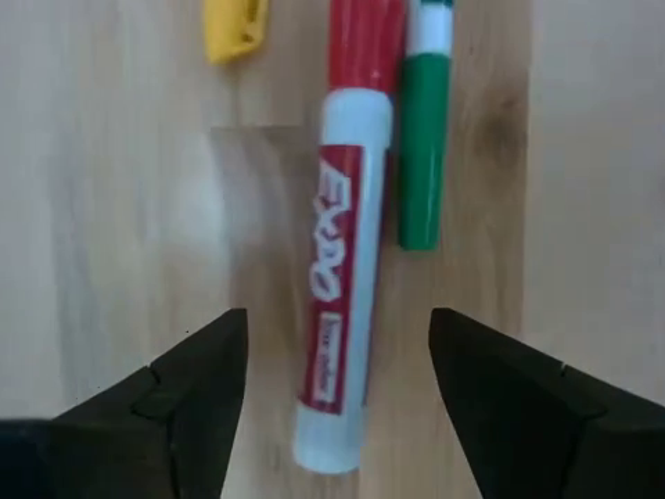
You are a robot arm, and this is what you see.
**Question:** how far sideways is the green marker near [423, 132] from the tool tip
Answer in m.
**Answer:** 0.019 m to the right

**Question:** fingers to the red marker near [344, 264] how far
Answer in m.
**Answer:** 0.017 m

**Question:** What's the approach-axis offset to the green marker near [423, 132] from the fingertips? Answer in m.
**Answer:** 0.014 m

